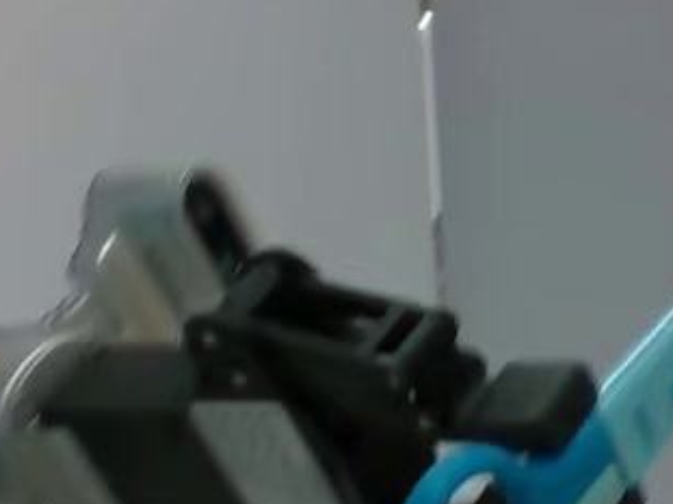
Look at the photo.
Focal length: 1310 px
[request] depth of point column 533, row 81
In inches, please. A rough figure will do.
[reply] About 34 inches
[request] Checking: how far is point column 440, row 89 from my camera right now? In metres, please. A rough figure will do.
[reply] About 0.96 metres
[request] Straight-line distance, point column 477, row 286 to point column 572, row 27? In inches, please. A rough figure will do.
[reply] About 8 inches
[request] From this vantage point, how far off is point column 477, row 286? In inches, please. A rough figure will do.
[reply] About 37 inches
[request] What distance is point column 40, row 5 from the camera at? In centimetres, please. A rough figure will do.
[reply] About 85 centimetres
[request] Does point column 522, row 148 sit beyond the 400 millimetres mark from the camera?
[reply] Yes
